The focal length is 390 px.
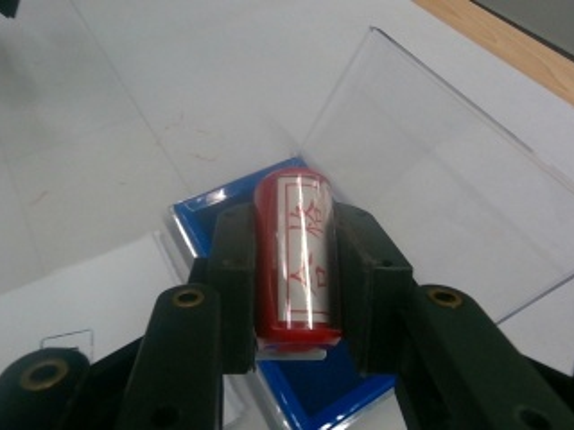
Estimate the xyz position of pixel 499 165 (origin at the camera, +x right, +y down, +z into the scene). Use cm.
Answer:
(9.4, -2.2, 18.0)

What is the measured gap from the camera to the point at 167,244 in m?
0.215

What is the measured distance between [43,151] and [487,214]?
0.870 feet

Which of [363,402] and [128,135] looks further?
[128,135]

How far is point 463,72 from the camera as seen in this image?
341mm

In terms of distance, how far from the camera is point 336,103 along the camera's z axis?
0.230m

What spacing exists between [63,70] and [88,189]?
0.123 metres

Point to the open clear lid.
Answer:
(452,180)

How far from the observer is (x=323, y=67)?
32.3 cm

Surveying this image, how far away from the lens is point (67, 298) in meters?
0.188

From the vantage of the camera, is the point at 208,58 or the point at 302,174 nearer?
the point at 302,174

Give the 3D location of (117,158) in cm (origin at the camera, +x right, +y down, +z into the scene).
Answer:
(-11.0, -3.7, 24.6)

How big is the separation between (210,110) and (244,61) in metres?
0.064

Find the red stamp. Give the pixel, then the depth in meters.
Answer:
(296,260), 0.086 meters

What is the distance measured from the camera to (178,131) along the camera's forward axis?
0.868ft

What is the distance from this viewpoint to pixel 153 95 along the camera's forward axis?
0.282m

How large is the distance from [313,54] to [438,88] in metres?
0.176

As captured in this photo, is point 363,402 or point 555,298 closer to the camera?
point 363,402

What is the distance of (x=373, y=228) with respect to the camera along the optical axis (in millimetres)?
89
